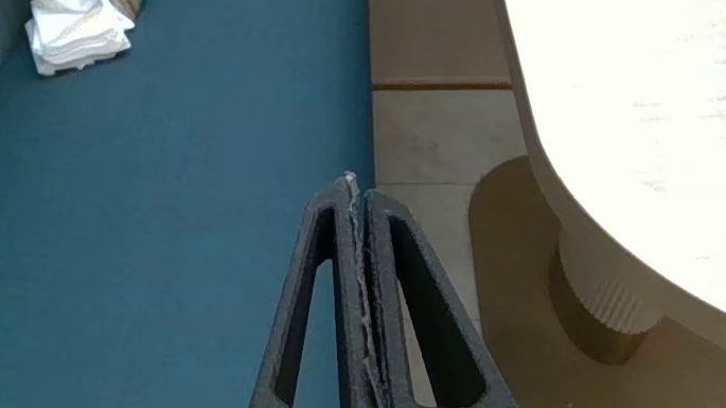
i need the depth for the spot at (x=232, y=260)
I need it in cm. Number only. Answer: 71.9
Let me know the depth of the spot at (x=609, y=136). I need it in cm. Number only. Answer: 38.8
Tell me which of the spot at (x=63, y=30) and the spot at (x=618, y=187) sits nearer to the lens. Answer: spot at (x=618, y=187)
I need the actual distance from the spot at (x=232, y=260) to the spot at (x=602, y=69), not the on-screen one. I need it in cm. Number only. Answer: 42.4
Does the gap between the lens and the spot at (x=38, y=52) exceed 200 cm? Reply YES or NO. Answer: NO
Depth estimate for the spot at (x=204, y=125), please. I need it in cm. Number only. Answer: 87.8
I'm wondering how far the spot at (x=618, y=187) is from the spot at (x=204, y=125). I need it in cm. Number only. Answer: 62.2
